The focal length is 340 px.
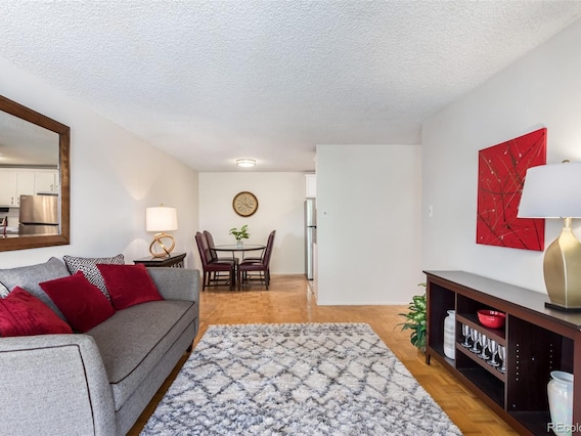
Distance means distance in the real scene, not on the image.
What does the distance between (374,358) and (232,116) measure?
2558 millimetres

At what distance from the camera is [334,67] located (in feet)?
7.54

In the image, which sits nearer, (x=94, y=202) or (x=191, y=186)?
(x=94, y=202)

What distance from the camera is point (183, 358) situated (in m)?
2.80

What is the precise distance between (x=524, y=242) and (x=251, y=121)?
2.59 meters

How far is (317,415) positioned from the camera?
1.95m

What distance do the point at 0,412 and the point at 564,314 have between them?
2.38 metres

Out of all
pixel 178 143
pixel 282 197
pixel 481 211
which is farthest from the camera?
pixel 282 197

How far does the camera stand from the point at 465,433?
1815 millimetres

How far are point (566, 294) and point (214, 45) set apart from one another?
2.26 meters

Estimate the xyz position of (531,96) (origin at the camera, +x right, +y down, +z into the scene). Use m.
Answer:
(1.51, -0.76, 2.12)

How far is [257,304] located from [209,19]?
366cm

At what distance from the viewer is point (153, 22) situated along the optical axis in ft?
5.72

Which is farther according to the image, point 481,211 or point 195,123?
point 195,123

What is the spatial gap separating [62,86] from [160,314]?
74.9 inches

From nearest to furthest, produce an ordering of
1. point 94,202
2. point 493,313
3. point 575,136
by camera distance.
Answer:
point 575,136
point 493,313
point 94,202

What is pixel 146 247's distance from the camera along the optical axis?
14.2ft

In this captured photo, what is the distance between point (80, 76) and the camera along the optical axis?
94.1 inches

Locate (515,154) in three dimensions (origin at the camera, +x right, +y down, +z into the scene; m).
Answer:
(1.49, -0.42, 2.24)

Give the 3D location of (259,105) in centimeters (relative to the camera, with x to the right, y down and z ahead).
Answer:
(-28, -101, 304)

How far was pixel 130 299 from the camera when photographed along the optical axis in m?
2.63

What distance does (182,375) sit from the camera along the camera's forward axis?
2436 mm

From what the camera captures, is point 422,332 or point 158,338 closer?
point 158,338
